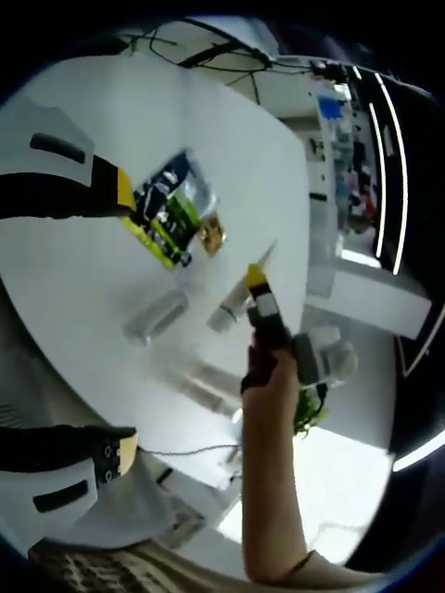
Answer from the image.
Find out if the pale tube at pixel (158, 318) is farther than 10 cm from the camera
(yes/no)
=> Yes
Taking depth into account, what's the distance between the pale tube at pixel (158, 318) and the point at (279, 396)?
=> Approximately 17.1 cm
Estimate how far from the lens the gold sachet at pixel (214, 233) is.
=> Approximately 32.2 cm
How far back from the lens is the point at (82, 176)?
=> Approximately 12.7 cm
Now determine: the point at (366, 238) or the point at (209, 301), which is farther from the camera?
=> The point at (366, 238)
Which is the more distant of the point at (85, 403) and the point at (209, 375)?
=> The point at (209, 375)
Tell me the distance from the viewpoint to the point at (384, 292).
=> Approximately 190.5 cm
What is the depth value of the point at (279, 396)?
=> Approximately 18.5 cm
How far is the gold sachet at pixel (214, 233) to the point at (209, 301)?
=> Approximately 12.4 cm
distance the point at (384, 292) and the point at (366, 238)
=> Approximately 249.6 cm
